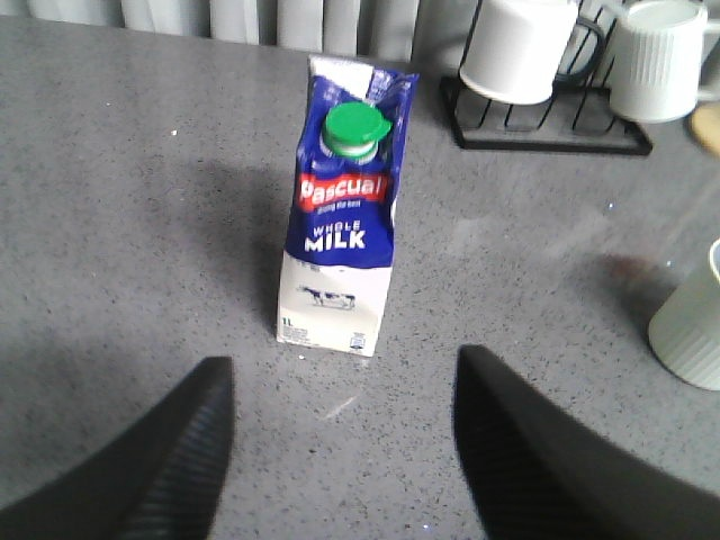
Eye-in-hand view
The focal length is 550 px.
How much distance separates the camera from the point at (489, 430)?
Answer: 0.093 metres.
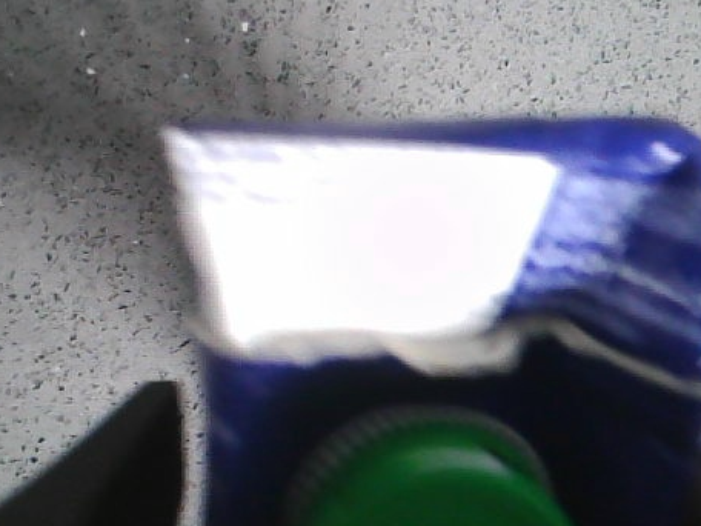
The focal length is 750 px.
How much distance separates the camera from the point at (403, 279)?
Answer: 0.107 metres.
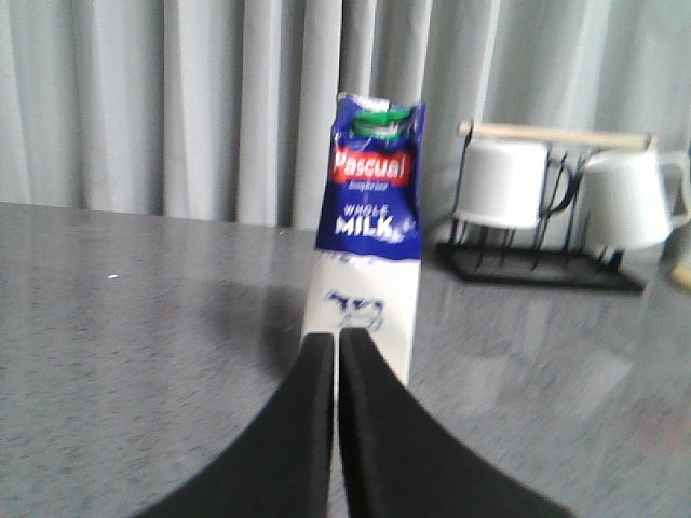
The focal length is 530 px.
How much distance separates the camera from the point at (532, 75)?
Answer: 0.726 metres.
